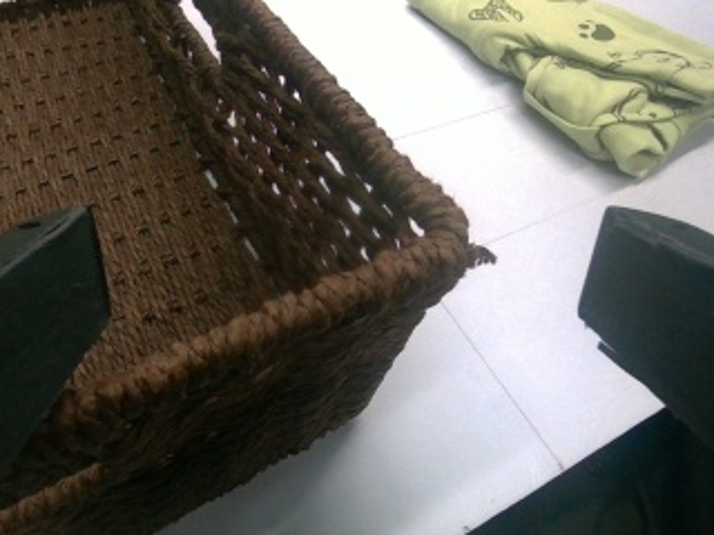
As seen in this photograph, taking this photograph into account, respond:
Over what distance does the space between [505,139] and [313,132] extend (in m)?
0.214

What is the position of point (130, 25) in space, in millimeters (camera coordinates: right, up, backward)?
(-164, 176, -333)

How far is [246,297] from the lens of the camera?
0.727 feet

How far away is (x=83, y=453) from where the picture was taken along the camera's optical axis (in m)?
0.067

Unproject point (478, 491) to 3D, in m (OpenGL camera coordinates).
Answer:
(0.047, -0.088, -0.194)

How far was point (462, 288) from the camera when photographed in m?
0.250

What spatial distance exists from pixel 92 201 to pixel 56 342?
0.199m

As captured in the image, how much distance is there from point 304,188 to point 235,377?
0.289 ft

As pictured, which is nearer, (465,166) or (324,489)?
(324,489)

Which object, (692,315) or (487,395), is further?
(487,395)

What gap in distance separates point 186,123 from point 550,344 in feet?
0.760

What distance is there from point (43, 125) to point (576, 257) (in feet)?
1.027

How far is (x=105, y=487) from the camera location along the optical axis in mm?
110

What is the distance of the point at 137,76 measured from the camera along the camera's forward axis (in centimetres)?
30.1

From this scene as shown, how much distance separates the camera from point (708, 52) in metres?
0.349

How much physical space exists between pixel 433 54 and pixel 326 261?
0.274 metres

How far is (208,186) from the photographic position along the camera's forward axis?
10.17 inches

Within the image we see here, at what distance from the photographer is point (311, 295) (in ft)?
0.302

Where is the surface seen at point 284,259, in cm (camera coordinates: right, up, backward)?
(-3.1, 0.3, -20.4)

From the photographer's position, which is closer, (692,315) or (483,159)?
(692,315)

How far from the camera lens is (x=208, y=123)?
22.8 cm

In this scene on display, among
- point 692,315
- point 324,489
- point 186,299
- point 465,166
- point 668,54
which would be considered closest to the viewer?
point 692,315

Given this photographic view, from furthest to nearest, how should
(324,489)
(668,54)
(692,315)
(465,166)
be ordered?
(668,54) → (465,166) → (324,489) → (692,315)
